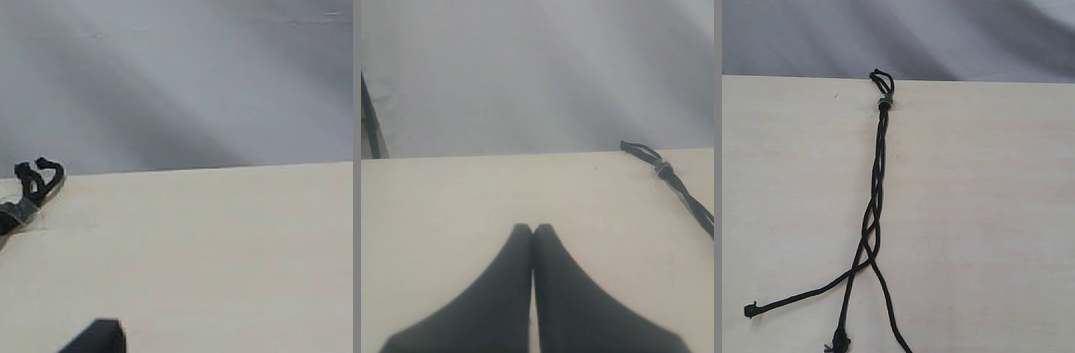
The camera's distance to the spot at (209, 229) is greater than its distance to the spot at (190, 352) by 15.2 cm.
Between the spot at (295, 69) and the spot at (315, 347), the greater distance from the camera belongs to the spot at (295, 69).
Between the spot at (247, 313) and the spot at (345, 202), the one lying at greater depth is the spot at (345, 202).
